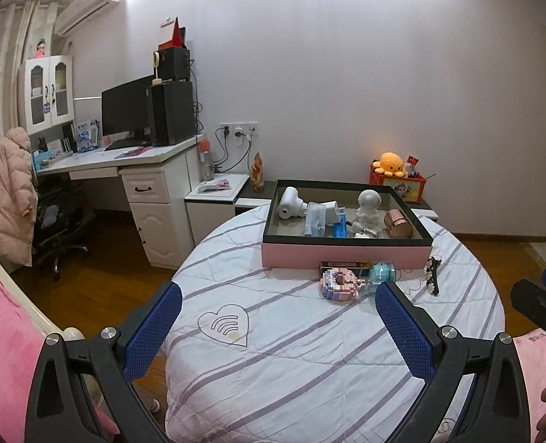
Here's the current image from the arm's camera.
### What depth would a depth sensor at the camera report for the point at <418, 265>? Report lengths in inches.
Its depth is about 13.4 inches.

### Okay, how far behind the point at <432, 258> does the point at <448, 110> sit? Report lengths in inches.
30.0 inches more distance.

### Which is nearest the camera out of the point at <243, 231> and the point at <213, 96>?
The nearer one is the point at <243, 231>.

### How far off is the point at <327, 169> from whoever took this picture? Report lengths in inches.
57.9 inches, roughly.

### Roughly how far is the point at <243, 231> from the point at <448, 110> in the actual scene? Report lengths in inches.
62.9 inches or so.

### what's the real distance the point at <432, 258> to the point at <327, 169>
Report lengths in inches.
About 46.9 inches.

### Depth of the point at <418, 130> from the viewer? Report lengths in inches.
Roughly 48.8 inches.

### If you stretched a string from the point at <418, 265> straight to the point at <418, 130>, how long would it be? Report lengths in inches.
It's about 52.0 inches.

